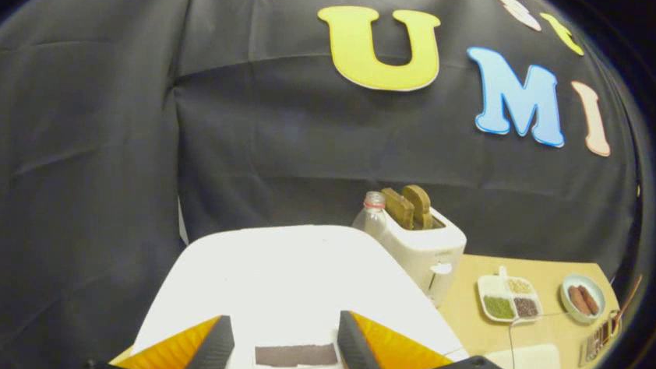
Q1. What is the distance between the camera and the point at 199,146? A rough figure will do. Reply in plain English.
A1. The point at 199,146 appears at a camera distance of 76 cm.

Q2. i need the depth for the point at 323,104
A rough figure will do. Reply in plain English.
A2. The point at 323,104 is at a depth of 66 cm.

Q3. What's the camera's distance to the point at 217,141? A rough figure will do. Reply in plain English.
A3. From where the picture was taken, the point at 217,141 is about 74 cm away.

Q4. Distance from the point at 213,179 to the point at 199,146? A rough figure will do. Reply in plain English.
A4. A straight line from the point at 199,146 to the point at 213,179 would be 14 cm long.

